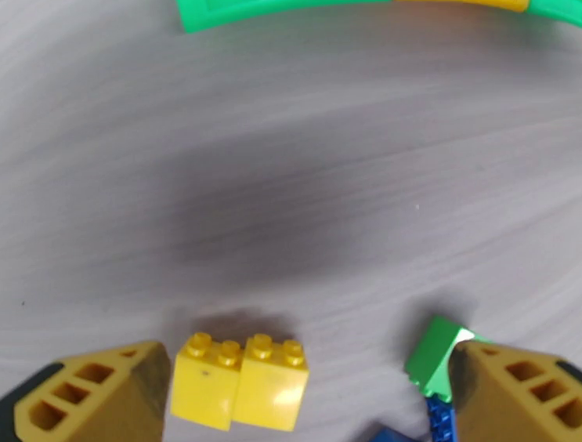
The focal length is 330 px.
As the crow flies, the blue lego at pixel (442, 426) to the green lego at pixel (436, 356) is 6 cm.
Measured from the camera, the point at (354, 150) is 17 cm away.
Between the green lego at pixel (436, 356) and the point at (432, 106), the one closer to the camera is the green lego at pixel (436, 356).
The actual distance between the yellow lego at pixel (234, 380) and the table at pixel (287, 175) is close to 11 cm.
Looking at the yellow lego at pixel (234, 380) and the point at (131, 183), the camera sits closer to the yellow lego at pixel (234, 380).
